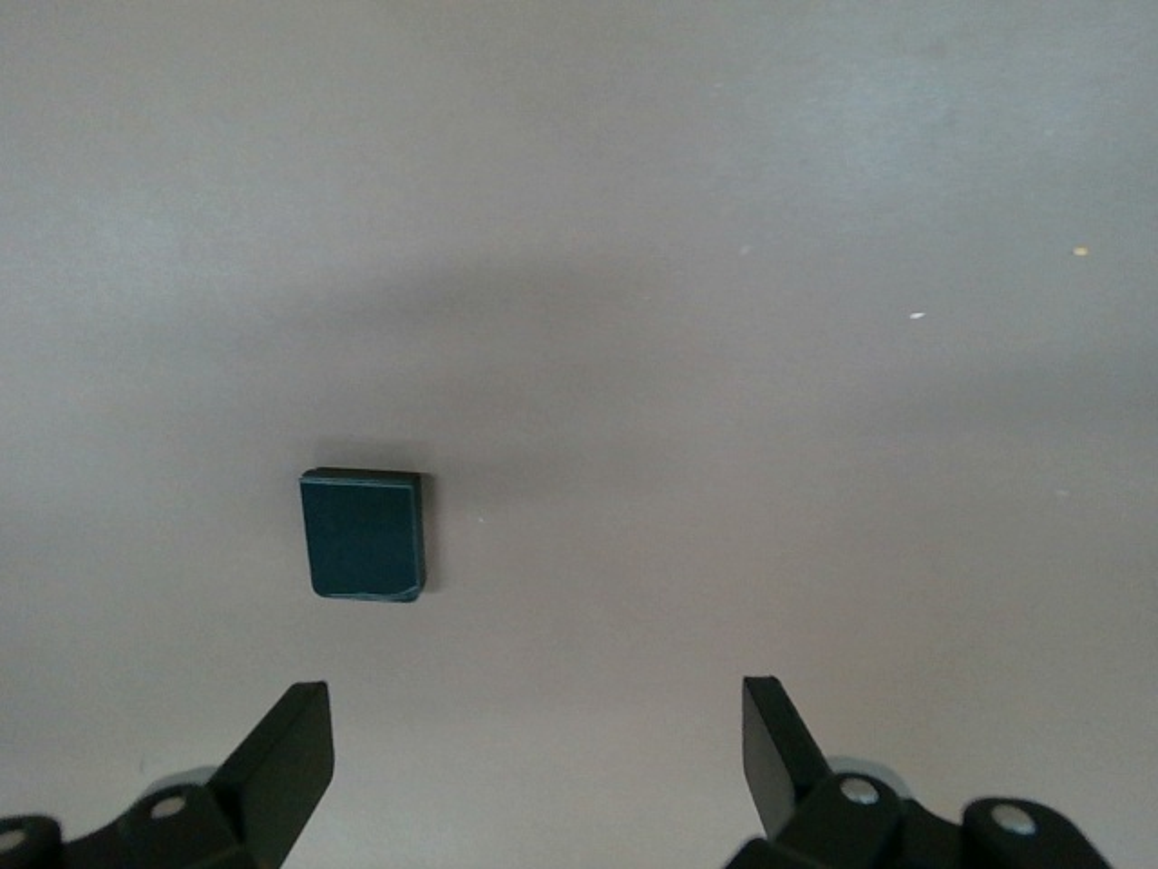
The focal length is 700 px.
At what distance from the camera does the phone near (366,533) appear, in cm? Approx. 43.2 centimetres.
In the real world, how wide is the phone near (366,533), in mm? Approx. 75 millimetres.
